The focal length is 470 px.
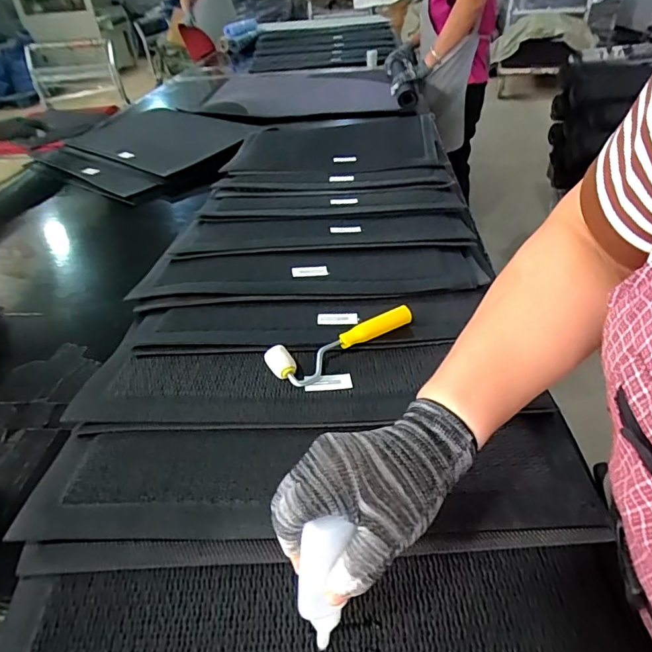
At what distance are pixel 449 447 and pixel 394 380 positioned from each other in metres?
0.192

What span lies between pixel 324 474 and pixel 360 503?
0.091ft

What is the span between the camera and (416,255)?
2.265 feet

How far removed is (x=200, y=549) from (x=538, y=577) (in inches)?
10.38

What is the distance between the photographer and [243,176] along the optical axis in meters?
0.948

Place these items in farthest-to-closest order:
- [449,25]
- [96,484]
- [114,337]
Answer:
[449,25]
[114,337]
[96,484]

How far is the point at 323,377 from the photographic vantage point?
0.504 meters

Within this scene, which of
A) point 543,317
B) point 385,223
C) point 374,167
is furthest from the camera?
point 374,167

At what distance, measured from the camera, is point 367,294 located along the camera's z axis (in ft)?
2.041

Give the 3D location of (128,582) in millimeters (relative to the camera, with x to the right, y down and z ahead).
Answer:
(-153, 199, 368)

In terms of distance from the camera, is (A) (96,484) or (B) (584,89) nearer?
(A) (96,484)

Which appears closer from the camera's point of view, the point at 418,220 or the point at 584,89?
the point at 418,220

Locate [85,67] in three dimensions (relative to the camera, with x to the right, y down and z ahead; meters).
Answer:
(-1.053, -1.132, 2.046)

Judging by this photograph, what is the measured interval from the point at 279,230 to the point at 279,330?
0.271 metres

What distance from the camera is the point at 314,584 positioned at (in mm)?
296

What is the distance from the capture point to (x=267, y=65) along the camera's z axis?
1886 millimetres

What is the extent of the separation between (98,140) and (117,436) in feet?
3.353

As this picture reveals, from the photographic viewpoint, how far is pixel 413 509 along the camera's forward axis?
28.3 centimetres

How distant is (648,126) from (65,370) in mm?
679

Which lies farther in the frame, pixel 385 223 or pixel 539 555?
pixel 385 223

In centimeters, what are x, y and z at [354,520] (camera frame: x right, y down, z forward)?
(1.7, 11.8, 28.6)

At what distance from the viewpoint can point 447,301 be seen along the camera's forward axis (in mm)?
600

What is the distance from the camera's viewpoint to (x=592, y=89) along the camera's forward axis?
5.416ft
